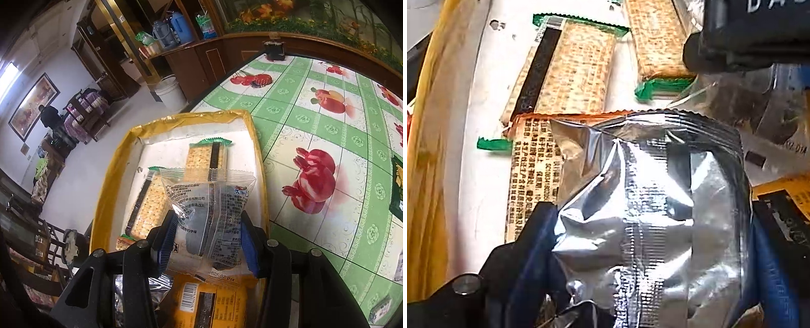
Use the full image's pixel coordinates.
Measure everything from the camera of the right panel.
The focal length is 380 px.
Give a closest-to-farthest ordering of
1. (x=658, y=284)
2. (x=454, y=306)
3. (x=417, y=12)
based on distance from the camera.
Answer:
(x=454, y=306) < (x=658, y=284) < (x=417, y=12)

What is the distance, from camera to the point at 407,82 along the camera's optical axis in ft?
0.692

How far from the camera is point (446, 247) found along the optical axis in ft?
0.436

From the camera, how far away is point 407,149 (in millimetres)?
124

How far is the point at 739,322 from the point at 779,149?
0.319 ft

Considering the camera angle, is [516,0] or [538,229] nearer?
[538,229]

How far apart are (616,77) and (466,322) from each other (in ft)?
0.558

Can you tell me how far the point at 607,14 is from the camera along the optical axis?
24.1cm

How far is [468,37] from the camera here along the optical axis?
200 mm

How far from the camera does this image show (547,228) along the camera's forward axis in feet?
0.344

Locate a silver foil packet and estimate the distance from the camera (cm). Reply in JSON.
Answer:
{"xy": [653, 223], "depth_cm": 10.0}

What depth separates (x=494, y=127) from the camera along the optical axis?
18.8 cm

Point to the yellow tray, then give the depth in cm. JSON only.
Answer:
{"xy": [441, 99], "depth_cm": 15.7}

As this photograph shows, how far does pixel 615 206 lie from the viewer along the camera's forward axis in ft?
0.342

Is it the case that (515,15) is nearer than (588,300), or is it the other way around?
(588,300)

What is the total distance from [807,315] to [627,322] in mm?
44

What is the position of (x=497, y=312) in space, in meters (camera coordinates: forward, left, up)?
(0.076, 0.024, -0.032)

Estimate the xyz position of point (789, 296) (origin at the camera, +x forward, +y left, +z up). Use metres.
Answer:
(0.075, -0.039, -0.030)

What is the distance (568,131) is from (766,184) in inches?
3.62
